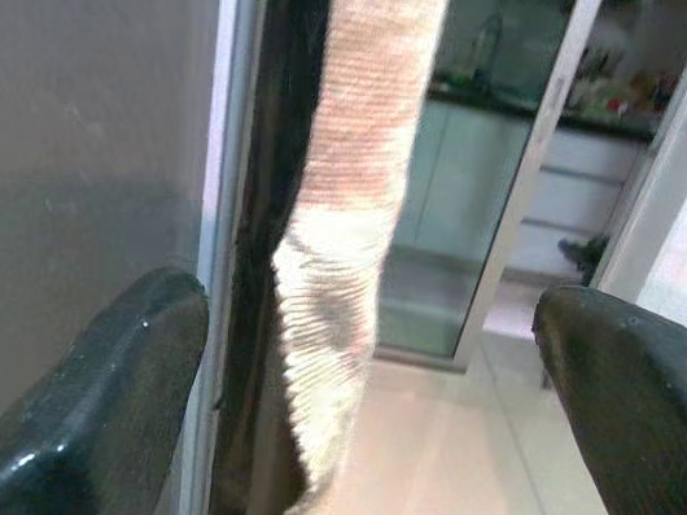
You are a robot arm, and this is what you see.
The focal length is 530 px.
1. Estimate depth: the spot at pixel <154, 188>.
Around 4.8 inches.
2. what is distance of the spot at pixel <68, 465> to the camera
Estimated at 2.2 inches.
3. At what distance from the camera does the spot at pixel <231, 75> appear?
The depth is 4.4 inches.
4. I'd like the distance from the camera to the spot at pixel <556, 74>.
The spot at pixel <556, 74> sits about 46.4 inches away.
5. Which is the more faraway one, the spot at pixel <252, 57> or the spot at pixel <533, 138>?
The spot at pixel <533, 138>.
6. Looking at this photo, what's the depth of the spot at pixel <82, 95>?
Its depth is about 4.4 inches.
